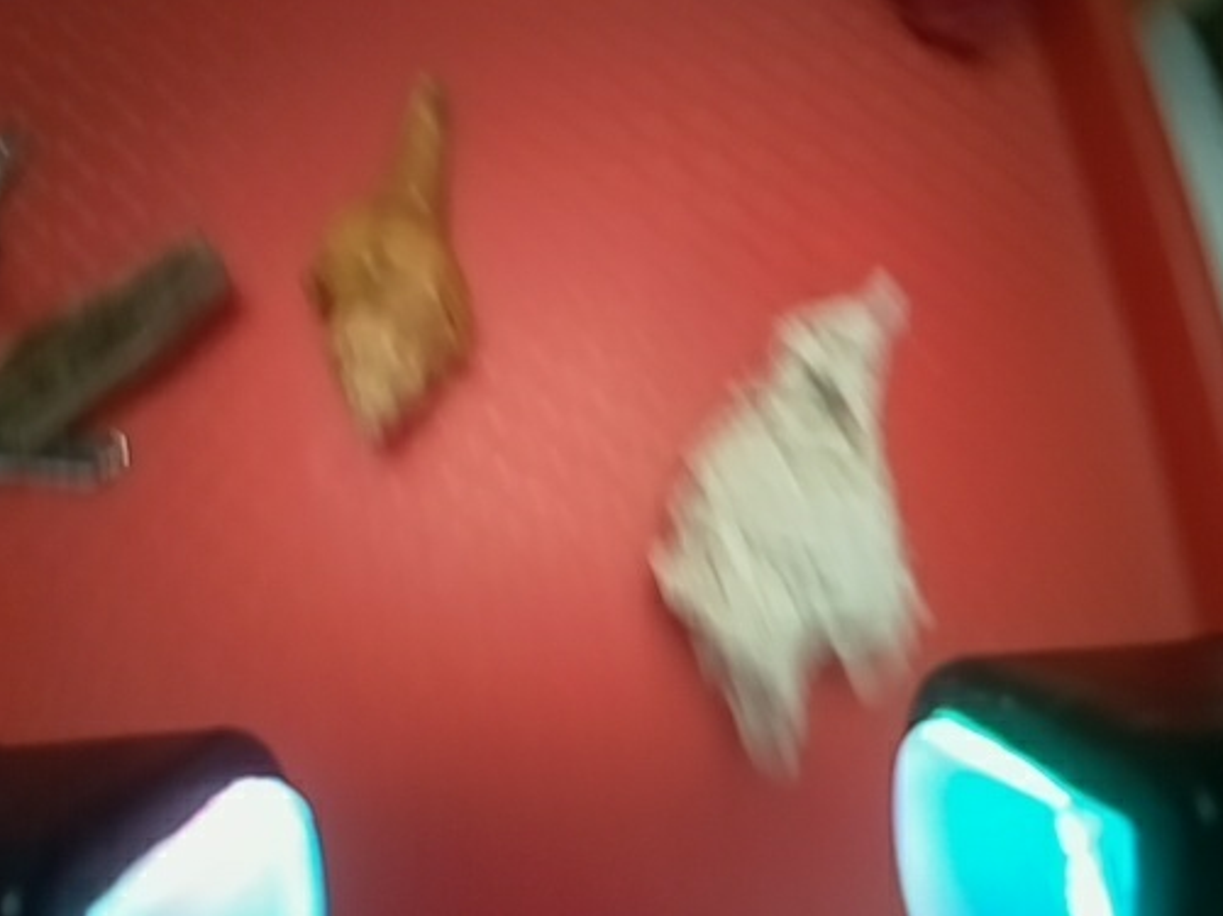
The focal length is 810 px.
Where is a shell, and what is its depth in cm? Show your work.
Pixel: (389, 294)
Opposite edges: (312, 275), (455, 256)
Size in the image = √((455 - 312)² + (275 - 256)²) = 144 px
Real size ≈ 2.8 cm
Distance = focal length × real size / size in the image = 810 × 2.8 / 144 = 15.8 cm
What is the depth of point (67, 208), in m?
0.173
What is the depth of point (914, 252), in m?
0.189
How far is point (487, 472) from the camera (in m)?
0.173
